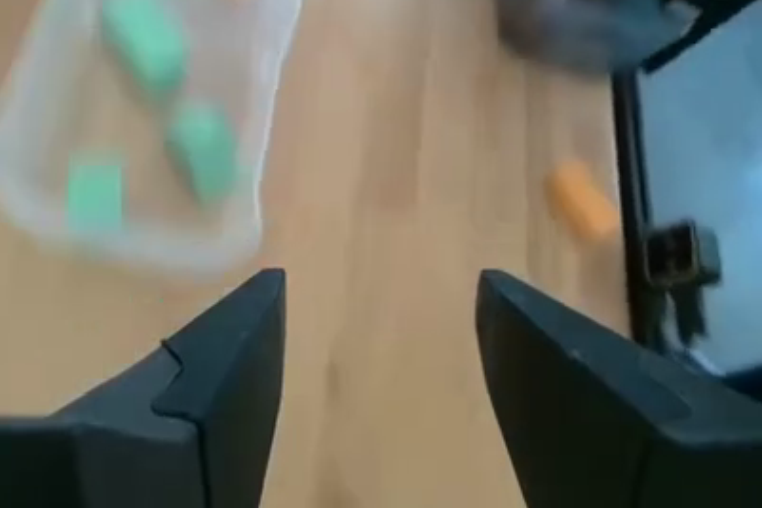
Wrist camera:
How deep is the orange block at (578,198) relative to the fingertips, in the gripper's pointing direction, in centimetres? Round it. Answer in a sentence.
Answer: The forward distance from the fingertips along the gripper's pointing direction to the orange block at (578,198) is 37 cm.
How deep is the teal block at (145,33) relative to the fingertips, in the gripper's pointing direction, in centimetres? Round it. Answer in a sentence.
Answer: The forward distance from the fingertips along the gripper's pointing direction to the teal block at (145,33) is 31 cm.
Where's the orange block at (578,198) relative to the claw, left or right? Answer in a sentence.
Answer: With respect to the fingers, the orange block at (578,198) is located on the right.
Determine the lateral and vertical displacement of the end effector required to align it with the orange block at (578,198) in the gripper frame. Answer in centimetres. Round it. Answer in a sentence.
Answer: The alignment correction needed for the orange block at (578,198) in gripper coordinates is 20 cm right and 12 cm down.
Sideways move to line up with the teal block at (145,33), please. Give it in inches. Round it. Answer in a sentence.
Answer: The left/right gap between the gripper fingers and the teal block at (145,33) measures 5 in left.
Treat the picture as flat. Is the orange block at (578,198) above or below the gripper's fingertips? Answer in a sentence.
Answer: In the picture, the orange block at (578,198) is above the gripper's fingertips.
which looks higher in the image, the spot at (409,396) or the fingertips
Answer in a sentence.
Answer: In the image, the fingertips appear higher than the spot at (409,396).
